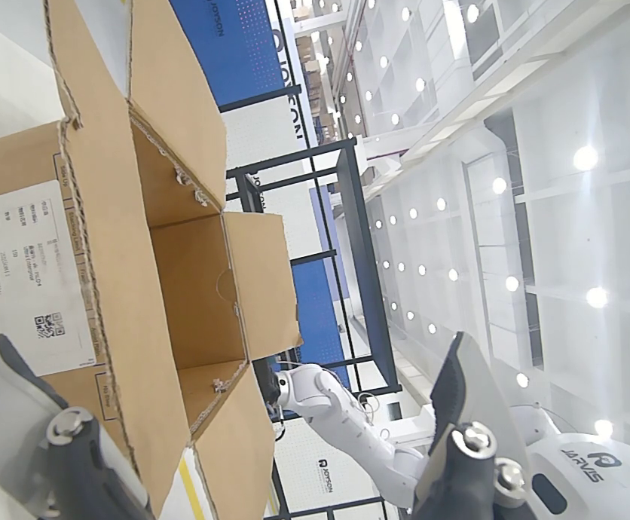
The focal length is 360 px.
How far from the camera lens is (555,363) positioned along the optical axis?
486.2cm

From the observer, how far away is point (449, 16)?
508.4cm

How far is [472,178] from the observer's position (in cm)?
575.3

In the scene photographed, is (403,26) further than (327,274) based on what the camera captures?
Yes

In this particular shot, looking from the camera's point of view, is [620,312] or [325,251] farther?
[620,312]

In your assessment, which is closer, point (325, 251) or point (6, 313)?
point (6, 313)

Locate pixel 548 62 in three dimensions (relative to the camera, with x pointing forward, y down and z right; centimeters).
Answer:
(462.5, -226.0, 269.2)

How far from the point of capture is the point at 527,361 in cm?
522.7

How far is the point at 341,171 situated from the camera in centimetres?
120.4

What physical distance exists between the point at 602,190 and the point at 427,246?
2.785m

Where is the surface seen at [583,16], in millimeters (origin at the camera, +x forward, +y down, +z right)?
(3848, -2338, 2585)

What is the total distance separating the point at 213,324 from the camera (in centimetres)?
53.5

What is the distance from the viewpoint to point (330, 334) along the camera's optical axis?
10.866ft

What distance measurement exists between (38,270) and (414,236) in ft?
23.461

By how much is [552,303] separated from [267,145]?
163.63 inches

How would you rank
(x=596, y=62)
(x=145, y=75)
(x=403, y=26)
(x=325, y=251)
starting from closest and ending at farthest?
(x=145, y=75)
(x=325, y=251)
(x=596, y=62)
(x=403, y=26)

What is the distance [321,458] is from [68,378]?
3.608 meters

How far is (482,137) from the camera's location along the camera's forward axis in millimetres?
5516

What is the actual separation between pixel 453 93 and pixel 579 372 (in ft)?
13.240

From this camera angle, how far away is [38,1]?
5.188 feet

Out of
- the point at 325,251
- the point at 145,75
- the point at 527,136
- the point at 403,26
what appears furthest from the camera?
the point at 403,26

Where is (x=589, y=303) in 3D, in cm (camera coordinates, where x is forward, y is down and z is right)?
(448.5, 51.3, 329.9)

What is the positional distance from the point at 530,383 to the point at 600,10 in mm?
4388
